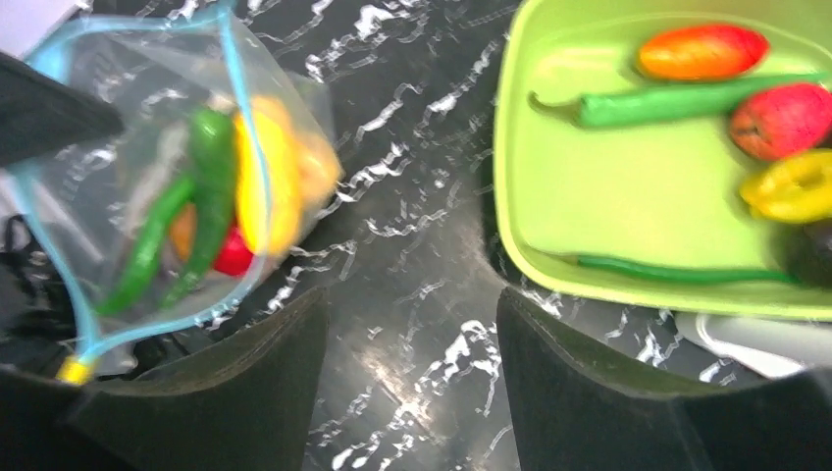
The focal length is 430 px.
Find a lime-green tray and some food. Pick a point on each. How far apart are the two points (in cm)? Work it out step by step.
Lime-green tray: pixel (622, 193), depth ≈ 42.0 cm
Food: pixel (708, 51), depth ≈ 37.6 cm
Gap in the image plane ≈ 13.5 cm
Depth gap = 42.0 − 37.6 = 4.4 cm
Distance = √(gap in the image plane² + depth gap²) = √(13.5² + 4.4²) = 14.2 cm
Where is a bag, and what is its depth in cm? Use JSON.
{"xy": [169, 208], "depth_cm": 28.9}
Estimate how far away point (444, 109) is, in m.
0.443
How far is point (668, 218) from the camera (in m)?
0.414
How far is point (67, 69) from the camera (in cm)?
19.0
